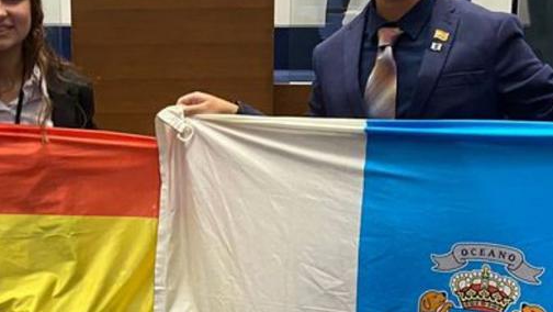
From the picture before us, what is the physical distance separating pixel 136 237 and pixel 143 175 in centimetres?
14

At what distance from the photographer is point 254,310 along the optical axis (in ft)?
5.89

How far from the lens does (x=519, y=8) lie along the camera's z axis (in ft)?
12.9

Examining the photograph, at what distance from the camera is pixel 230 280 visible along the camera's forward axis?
1.81 meters

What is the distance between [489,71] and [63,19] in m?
2.82

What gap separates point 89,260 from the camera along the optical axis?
1.85m

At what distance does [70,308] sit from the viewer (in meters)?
1.82

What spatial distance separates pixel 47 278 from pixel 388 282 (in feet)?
2.41

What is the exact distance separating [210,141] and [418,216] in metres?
0.46

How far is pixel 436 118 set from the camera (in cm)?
185

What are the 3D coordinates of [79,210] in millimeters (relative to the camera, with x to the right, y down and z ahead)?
(-433, 119, 1850)

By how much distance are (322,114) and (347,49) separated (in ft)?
0.57

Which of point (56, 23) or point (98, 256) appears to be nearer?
point (98, 256)

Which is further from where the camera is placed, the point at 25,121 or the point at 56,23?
the point at 56,23

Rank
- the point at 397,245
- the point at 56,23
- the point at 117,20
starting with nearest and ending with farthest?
the point at 397,245 → the point at 117,20 → the point at 56,23

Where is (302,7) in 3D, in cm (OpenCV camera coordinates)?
(11, -67, 391)

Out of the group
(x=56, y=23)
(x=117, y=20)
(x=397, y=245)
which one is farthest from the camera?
(x=56, y=23)

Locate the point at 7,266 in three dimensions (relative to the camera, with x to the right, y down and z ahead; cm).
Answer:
(-59, 24, 183)

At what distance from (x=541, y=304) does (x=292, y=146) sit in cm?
59

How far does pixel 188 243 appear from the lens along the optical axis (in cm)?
184

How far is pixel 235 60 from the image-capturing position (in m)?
3.40

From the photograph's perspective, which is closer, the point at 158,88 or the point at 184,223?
the point at 184,223

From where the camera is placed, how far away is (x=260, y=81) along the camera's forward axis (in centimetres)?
343
